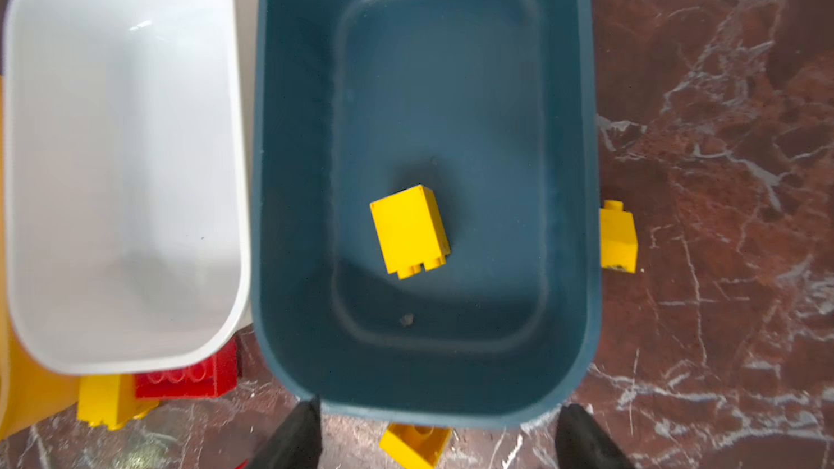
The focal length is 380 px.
Does the yellow lego at (407, 220) span more than 0.08 m in width?
Answer:
no
Pretend the robot grabs the red lego at (209, 379) and brings it to the yellow brick at (617, 222). Does the gripper carry it left or right in the frame?
Answer:
right
Could you check if the red lego at (209, 379) is to the left or right of the yellow lego at (407, 220) in this image?
Answer:
left
Which vertical direction in the image is the yellow brick at (617, 222) from the red lego at (209, 379)? Answer up or down.
Answer:
up
Looking at the frame, which way is the red lego at (209, 379) from the yellow lego at (407, 220), up or down?
Answer:
down
